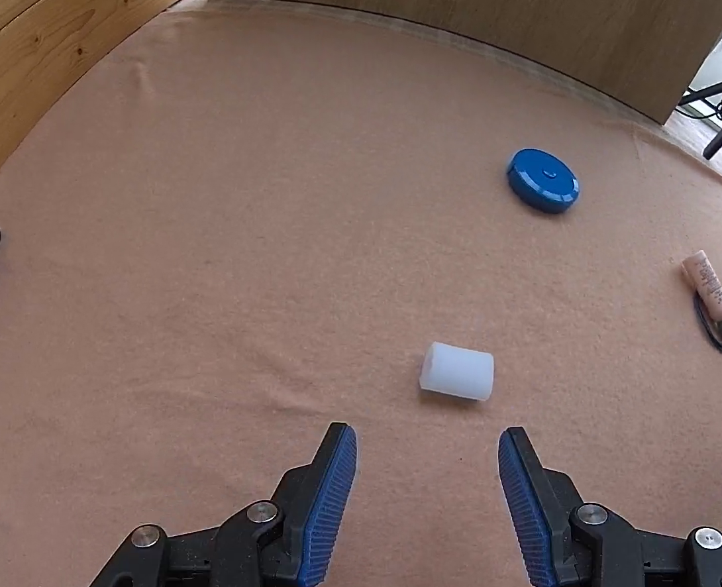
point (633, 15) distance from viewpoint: 280 mm.
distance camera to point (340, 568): 128 mm.
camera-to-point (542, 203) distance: 229 mm.
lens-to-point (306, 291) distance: 183 mm.
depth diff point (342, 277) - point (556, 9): -116 mm.
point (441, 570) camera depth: 131 mm.
